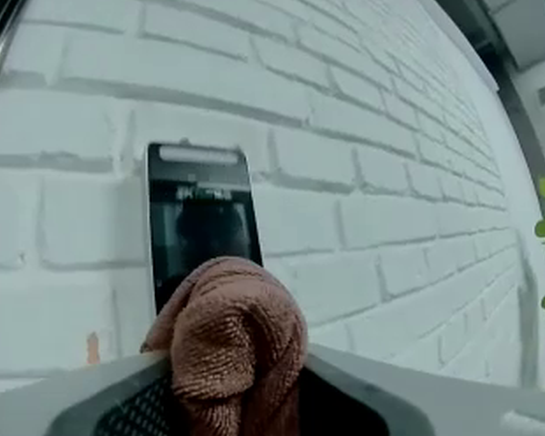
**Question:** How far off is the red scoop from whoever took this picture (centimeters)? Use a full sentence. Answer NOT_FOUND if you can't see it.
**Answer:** NOT_FOUND

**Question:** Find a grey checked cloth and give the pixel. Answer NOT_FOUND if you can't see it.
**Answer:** NOT_FOUND

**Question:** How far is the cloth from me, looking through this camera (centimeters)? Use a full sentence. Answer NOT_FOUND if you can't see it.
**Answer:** From the lens, the cloth is about 8.0 centimetres away.

